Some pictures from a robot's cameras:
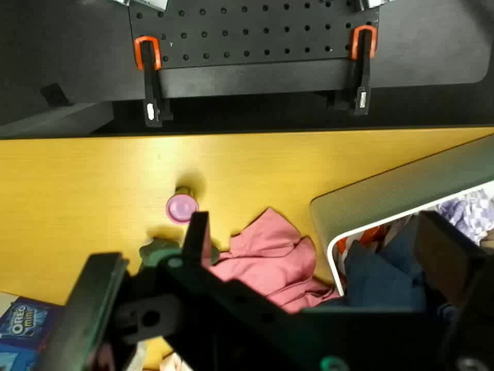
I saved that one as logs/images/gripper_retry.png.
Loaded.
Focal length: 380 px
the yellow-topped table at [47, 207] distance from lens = 63.2 cm
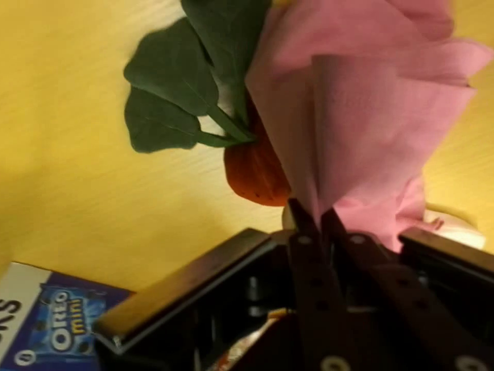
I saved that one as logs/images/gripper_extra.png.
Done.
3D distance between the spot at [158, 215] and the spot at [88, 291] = 11.4 cm
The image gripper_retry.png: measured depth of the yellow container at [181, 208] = 58.1 cm
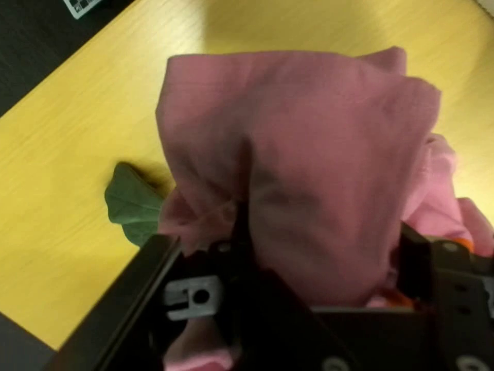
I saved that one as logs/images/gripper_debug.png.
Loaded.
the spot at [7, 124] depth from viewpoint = 38.5 cm
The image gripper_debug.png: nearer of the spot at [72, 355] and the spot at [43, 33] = The spot at [72, 355]
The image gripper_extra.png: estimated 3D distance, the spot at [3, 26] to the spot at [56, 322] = 25.5 cm
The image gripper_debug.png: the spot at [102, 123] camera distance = 38.7 cm
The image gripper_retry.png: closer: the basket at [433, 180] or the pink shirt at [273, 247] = The basket
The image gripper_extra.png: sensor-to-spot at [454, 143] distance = 35.3 cm
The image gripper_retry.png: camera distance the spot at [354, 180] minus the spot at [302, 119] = -72.5 cm
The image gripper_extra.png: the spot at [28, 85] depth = 31.3 cm
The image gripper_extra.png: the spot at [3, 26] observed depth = 29.1 cm
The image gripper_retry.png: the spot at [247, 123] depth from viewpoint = 135.9 cm
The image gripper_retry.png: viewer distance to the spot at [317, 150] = 61.7 cm
